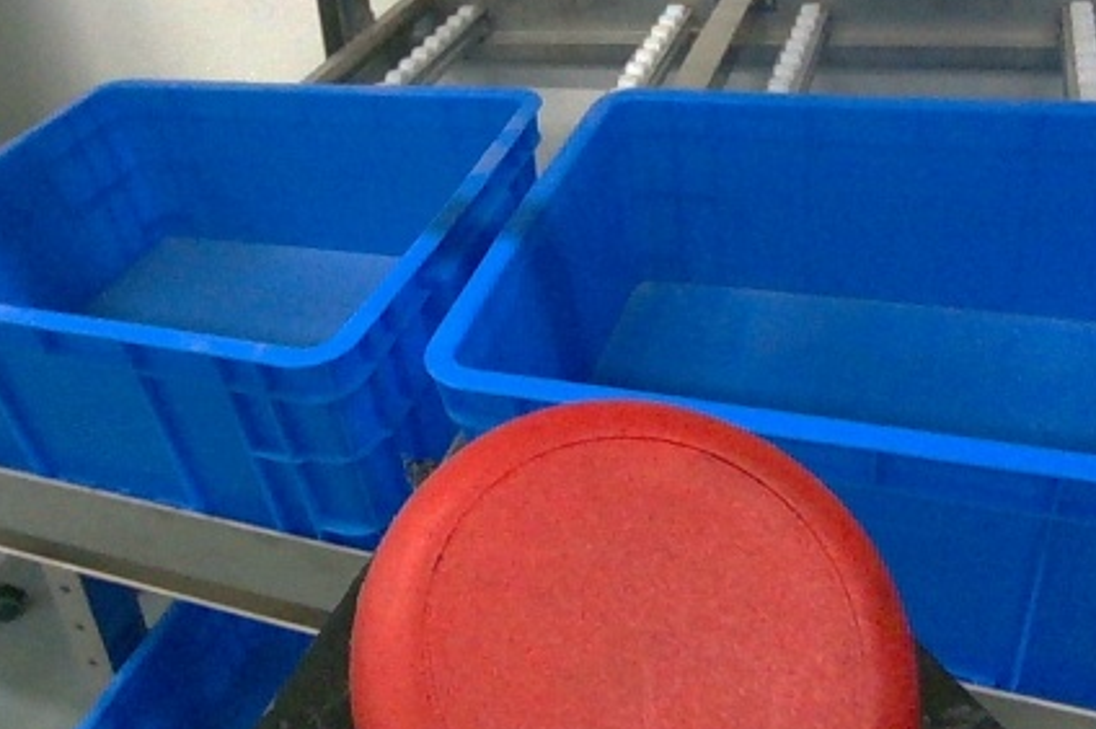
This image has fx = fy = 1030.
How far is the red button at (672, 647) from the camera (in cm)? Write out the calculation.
Real size ≈ 3.7 cm
Edges: (352, 647), (911, 647)
Size in the image = 911 − 352 = 559 px
Depth = focal length × real size ÷ size in the image = 1030 × 3.7 ÷ 559 = 6.8 cm
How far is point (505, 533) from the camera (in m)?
0.07
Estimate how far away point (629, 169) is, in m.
0.74
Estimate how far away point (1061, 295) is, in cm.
67.7
